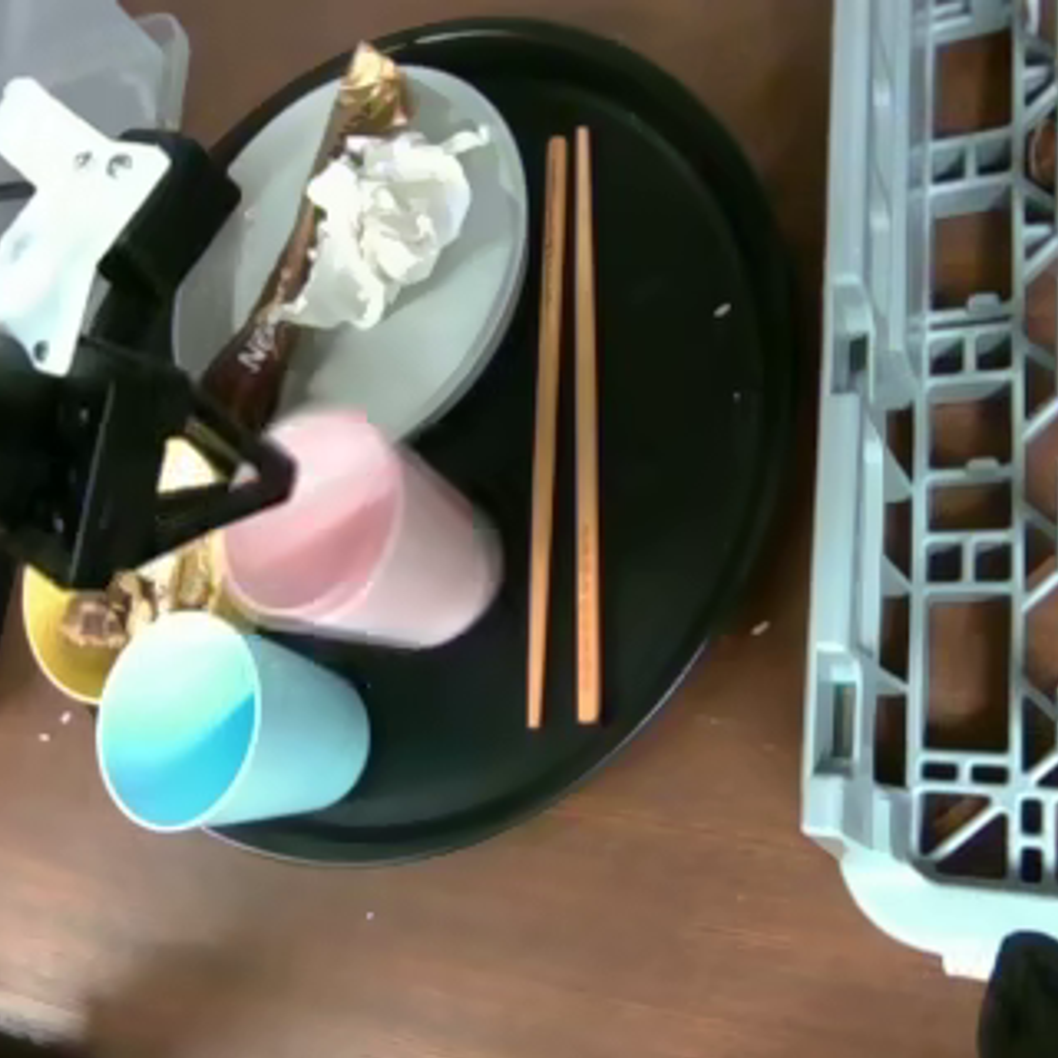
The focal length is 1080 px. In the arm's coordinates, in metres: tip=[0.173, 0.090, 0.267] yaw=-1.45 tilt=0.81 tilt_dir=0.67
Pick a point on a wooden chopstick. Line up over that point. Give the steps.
Wooden chopstick: at (557, 147)
Spot straight below the gripper: (880, 892)
Gap right in the picture ≈ -0.104 m
Gap up in the picture ≈ 0.293 m
Picture right, in the arm's axes = (cos(yaw), sin(yaw)) = (cos(-1.45), sin(-1.45)) = (0.121, -0.993)
Picture up, in the arm's axes = (-sin(yaw), cos(yaw)) = (0.993, 0.121)
Move = gap right × picture right + gap up × picture up = -0.104 × (0.121, -0.993) + 0.293 × (0.993, 0.121) = (0.278, 0.139) m
New position = tip + move = (0.173, 0.090) + (0.278, 0.139) = (0.451, 0.229) m
Length of the move = √(0.278² + 0.139²) = 0.311 m
Lined up before moving (within 0.02 m)? 0.311 ≥ 0.02, so no
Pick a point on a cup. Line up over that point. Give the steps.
Cup: at (226, 692)
Spot straight below the gripper: (880, 892)
Gap right in the picture ≈ -0.229 m
Gap up in the picture ≈ 0.070 m
Picture right, in the arm's axes = (cos(yaw), sin(yaw)) = (cos(-1.45), sin(-1.45)) = (0.121, -0.993)
Picture up, in the arm's axes = (-sin(yaw), cos(yaw)) = (0.993, 0.121)
Move = gap right × picture right + gap up × picture up = -0.229 × (0.121, -0.993) + 0.070 × (0.993, 0.121) = (0.042, 0.236) m
New position = tip + move = (0.173, 0.090) + (0.042, 0.236) = (0.215, 0.326) m
Length of the move = √(0.042² + 0.236²) = 0.240 m
Lined up before moving (within 0.02 m)? 0.240 ≥ 0.02, so no
